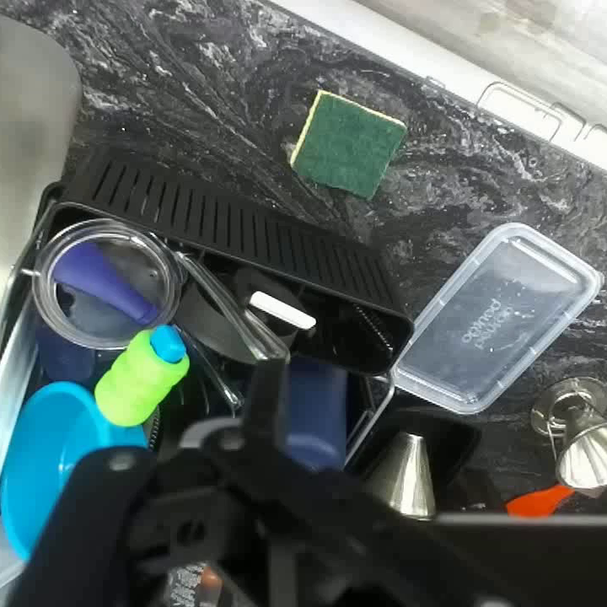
The rough green sponge at <351, 137> less wide than 5 inches? (Y/N) Y
how big is the lid at <519, 289> lengthwise Looks like 8.7 inches.
Estimate depth: the lid at <519, 289>. I'd say 25.5 inches.
Please estimate how far the rough green sponge at <351, 137> lies from the lid at <519, 289>. It comes to 9.9 inches.
